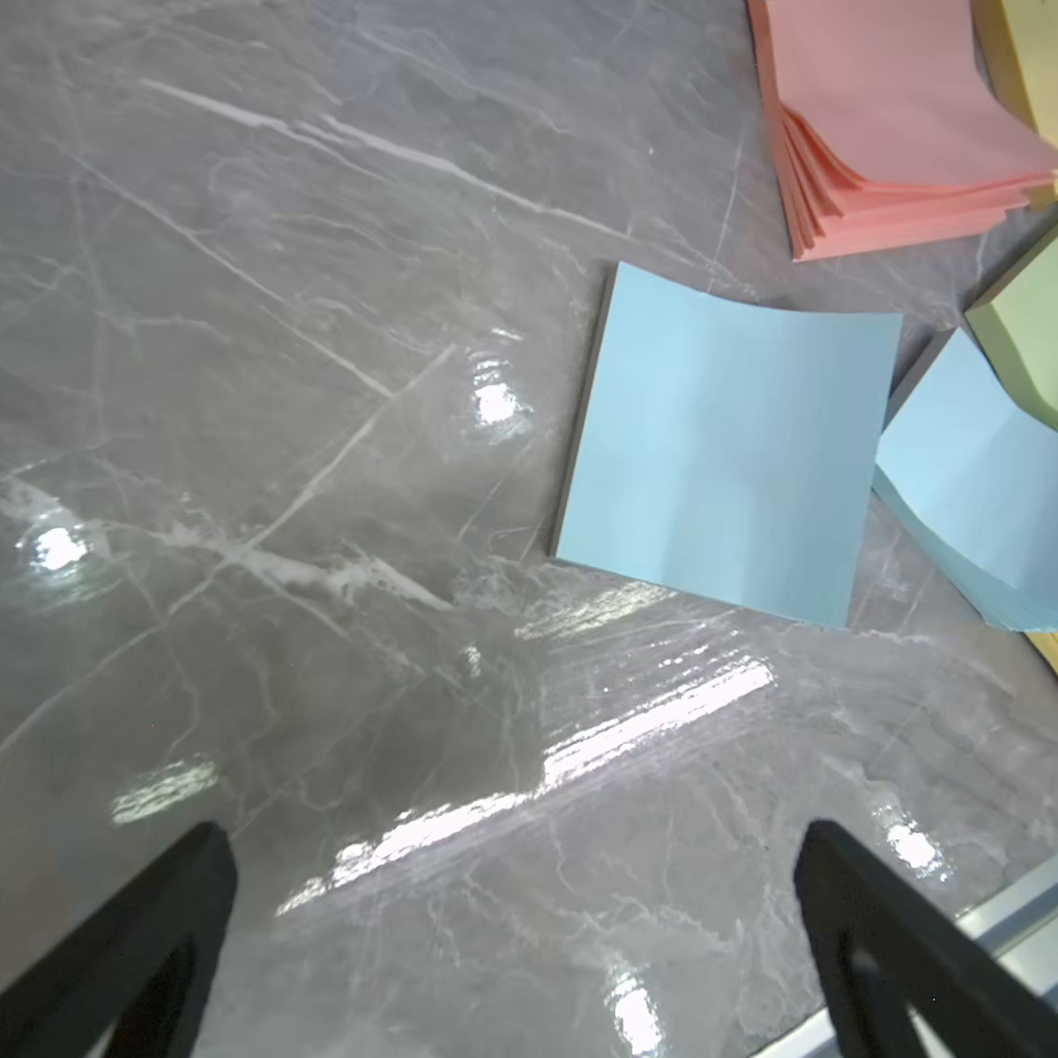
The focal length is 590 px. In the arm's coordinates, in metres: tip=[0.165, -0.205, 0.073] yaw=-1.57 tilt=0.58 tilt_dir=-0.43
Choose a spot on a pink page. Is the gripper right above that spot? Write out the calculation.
Pink page: pixel (875, 75)
Going straight down, the gripper lands at: (458, 741)
Error right in the picture ≈ 0.125 m
Error up in the picture ≈ 0.181 m
Picture right, in the arm's axes = (cos(yaw), sin(yaw)) = (cos(-1.57), sin(-1.57)) = (0.001, -1.000)
Picture up, in the arm's axes = (-sin(yaw), cos(yaw)) = (1.000, 0.001)
Move = error right × picture right + error up × picture up = 0.125 × (0.001, -1.000) + 0.181 × (1.000, 0.001) = (0.181, -0.125) m
Target = tip + move = (0.165, -0.205) + (0.181, -0.125) = (0.346, -0.330) m
Distance to move = √(0.181² + (-0.125)²) = 0.220 m
Lined up (within 0.02 m)? 0.220 ≥ 0.02, so no
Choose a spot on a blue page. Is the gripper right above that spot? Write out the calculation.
Blue page: pixel (734, 402)
Going straight down, the gripper lands at: (458, 741)
Error right in the picture ≈ 0.076 m
Error up in the picture ≈ 0.085 m
Picture right, in the arm's axes = (cos(yaw), sin(yaw)) = (cos(-1.57), sin(-1.57)) = (0.001, -1.000)
Picture up, in the arm's axes = (-sin(yaw), cos(yaw)) = (1.000, 0.001)
Move = error right × picture right + error up × picture up = 0.076 × (0.001, -1.000) + 0.085 × (1.000, 0.001) = (0.085, -0.076) m
Target = tip + move = (0.165, -0.205) + (0.085, -0.076) = (0.250, -0.281) m
Distance to move = √(0.085² + (-0.076)²) = 0.114 m
Lined up (within 0.02 m)? 0.114 ≥ 0.02, so no
